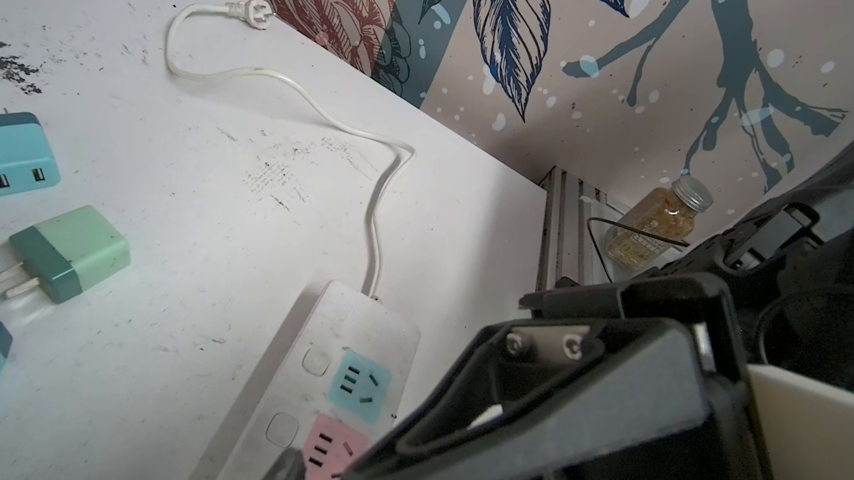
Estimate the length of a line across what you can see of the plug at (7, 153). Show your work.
Physical size ≈ 5.0 cm
Edges: (1, 114), (14, 193)
Apparent size = sqrt((14 - 1)^2 + (193 - 114)^2) = 80 px
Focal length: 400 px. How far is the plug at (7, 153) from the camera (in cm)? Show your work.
Depth = focal length * physical size / apparent size = 400 * 5.0 / 80 = 25.0 cm
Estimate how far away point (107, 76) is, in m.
0.354
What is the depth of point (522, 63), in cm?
51.4
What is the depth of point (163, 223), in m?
0.297
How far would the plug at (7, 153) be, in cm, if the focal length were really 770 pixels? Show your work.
Depth = focal length * physical size / apparent size = 770 * 5.0 / 80 = 48.1 cm
